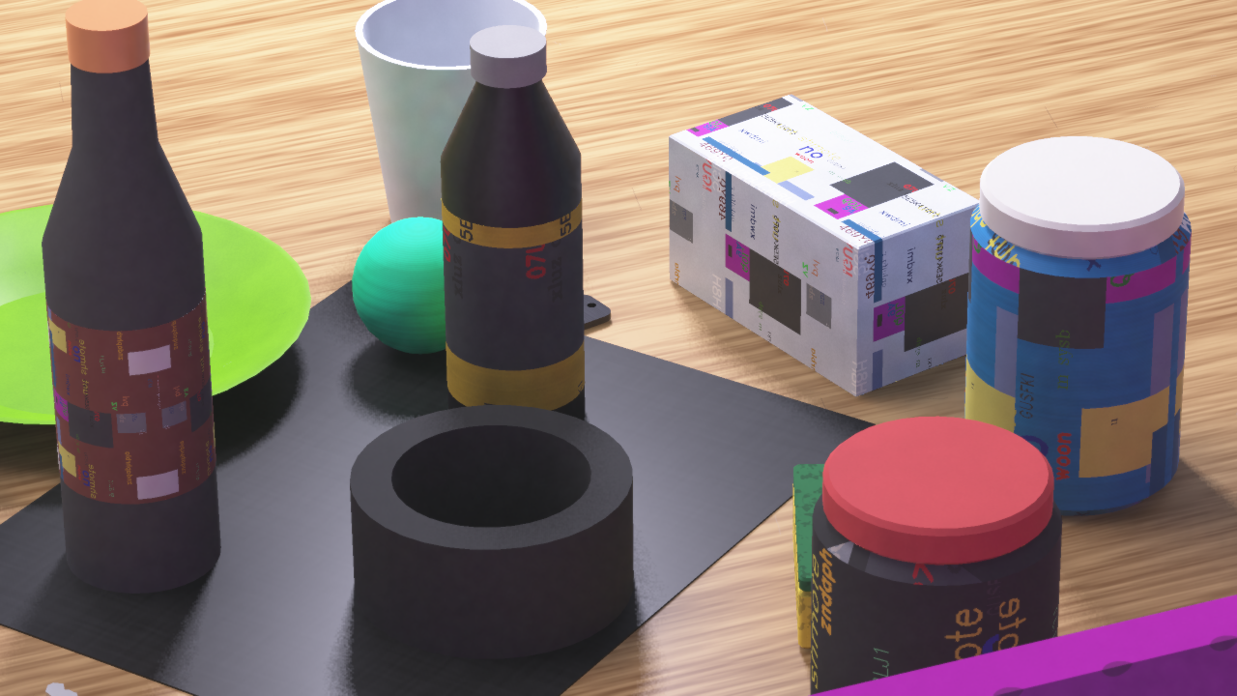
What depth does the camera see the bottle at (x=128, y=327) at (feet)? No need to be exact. 6 feet
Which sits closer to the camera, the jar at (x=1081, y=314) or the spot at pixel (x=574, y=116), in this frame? The jar at (x=1081, y=314)
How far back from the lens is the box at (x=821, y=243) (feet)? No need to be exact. 6 feet
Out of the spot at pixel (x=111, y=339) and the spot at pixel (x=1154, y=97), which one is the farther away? The spot at pixel (x=1154, y=97)
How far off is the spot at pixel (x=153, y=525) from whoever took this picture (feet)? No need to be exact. 6 feet
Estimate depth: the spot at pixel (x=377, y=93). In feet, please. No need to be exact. 7 feet
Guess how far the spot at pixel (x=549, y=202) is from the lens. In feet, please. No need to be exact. 6 feet
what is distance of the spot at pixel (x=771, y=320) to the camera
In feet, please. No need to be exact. 6 feet
